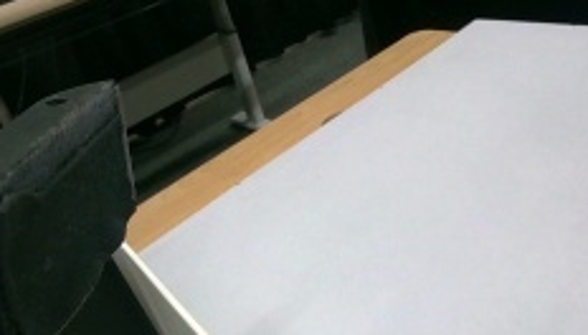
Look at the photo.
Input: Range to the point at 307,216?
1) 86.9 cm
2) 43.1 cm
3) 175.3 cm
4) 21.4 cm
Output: 2
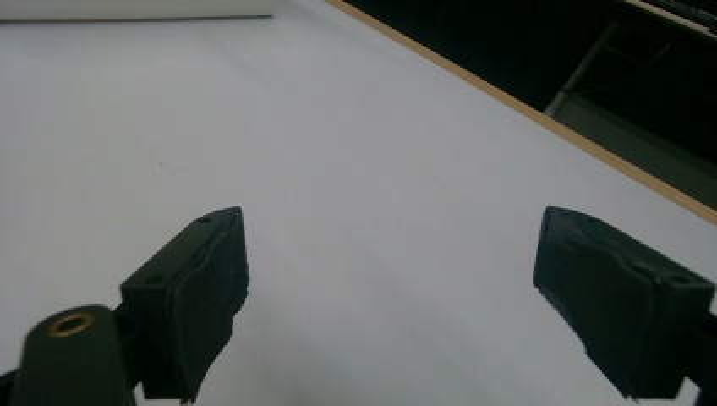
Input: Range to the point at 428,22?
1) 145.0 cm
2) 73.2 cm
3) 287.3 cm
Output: 1
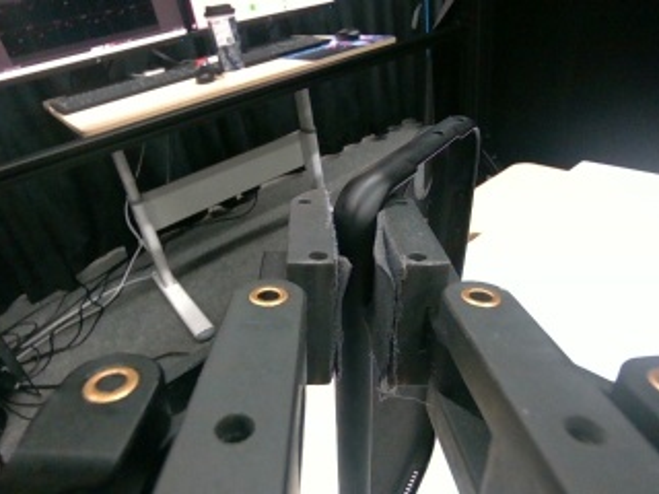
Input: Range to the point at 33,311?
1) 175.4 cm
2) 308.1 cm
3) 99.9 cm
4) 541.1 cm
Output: 1
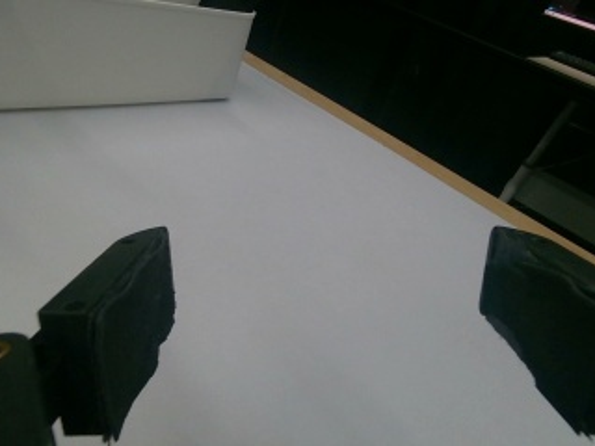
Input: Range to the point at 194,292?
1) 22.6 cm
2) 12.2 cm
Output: 1
